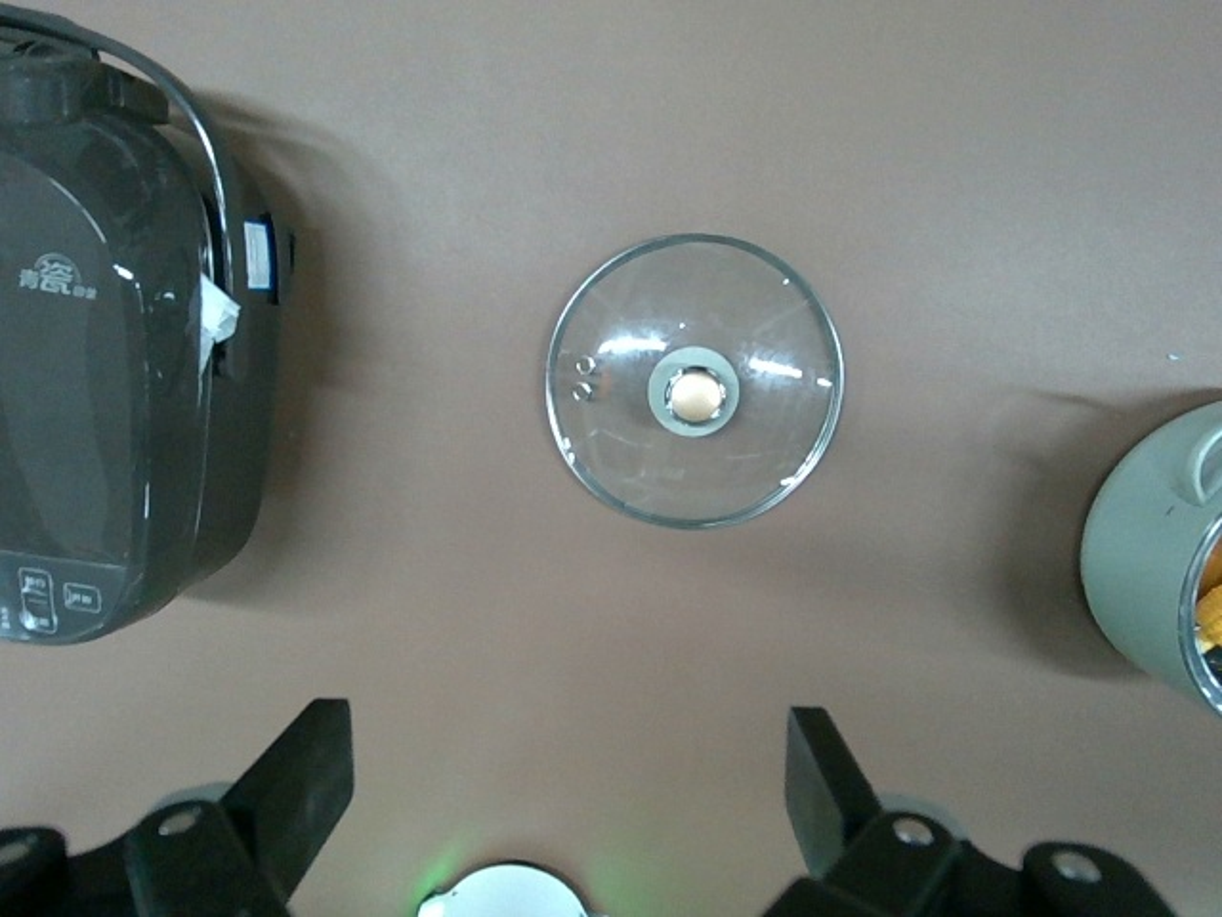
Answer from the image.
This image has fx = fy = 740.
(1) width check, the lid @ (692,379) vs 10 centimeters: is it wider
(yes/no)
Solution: yes
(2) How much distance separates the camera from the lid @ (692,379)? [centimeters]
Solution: 55.1 centimeters
